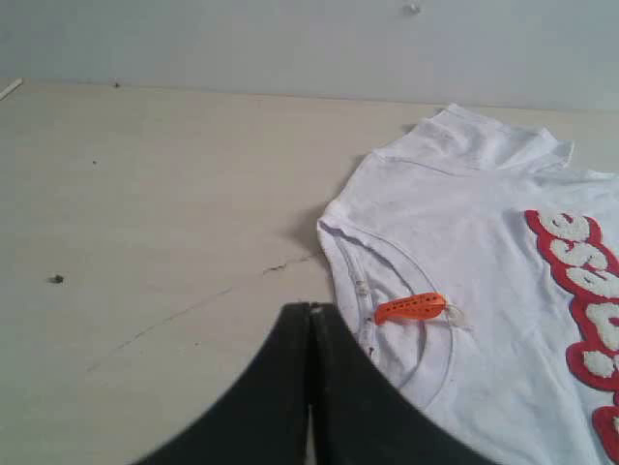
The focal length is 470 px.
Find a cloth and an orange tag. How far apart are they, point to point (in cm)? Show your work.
Cloth: pixel (469, 210), depth ≈ 46.7 cm
Orange tag: pixel (427, 305), depth ≈ 33.1 cm
Offset across the image ≈ 10.0 cm
Depth offset = 46.7 − 33.1 = 13.6 cm
Total distance = √(offset across the image² + depth offset²) = √(10.0² + 13.6²) = 16.9 cm
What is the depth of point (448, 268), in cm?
39.4
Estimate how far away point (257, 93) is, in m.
0.667
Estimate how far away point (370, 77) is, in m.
0.653
